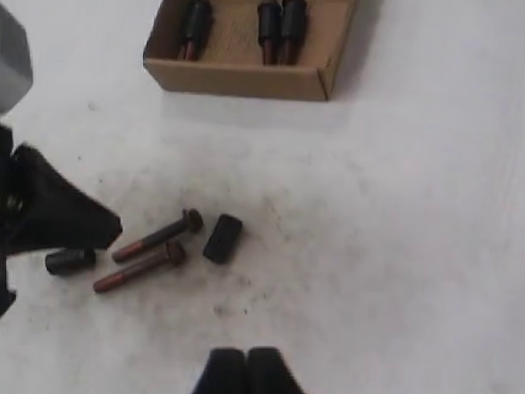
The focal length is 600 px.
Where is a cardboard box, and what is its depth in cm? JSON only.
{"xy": [234, 76], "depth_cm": 47.3}
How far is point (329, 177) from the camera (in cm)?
44.5
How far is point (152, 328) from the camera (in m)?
0.432
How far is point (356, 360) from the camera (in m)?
0.383
